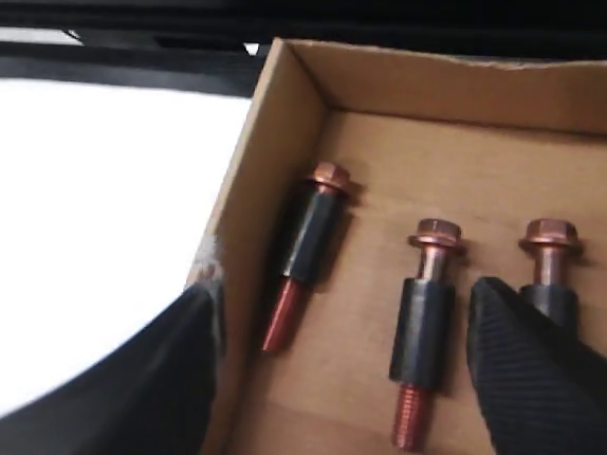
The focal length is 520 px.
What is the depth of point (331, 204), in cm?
19.7
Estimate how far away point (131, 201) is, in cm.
23.6
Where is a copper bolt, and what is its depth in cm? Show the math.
Position in the image: (551, 238)
Edge pixels: (541, 219), (565, 283)
Apparent span = sqrt((565 - 541)^2 + (283 - 219)^2) = 68 px
Real span ≈ 2.2 cm
Depth = focal length * real span / apparent span = 520 * 2.2 / 68 = 16.8 cm
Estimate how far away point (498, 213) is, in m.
0.196
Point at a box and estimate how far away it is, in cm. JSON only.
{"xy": [490, 147], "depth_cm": 20.8}
